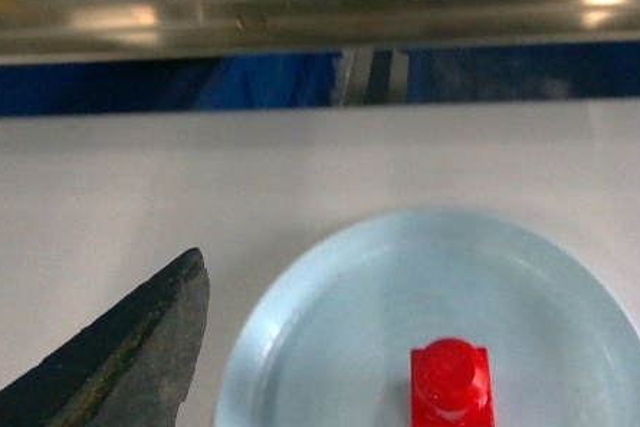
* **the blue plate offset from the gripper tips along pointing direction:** 96 mm
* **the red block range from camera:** 197 mm
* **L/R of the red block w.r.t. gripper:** right
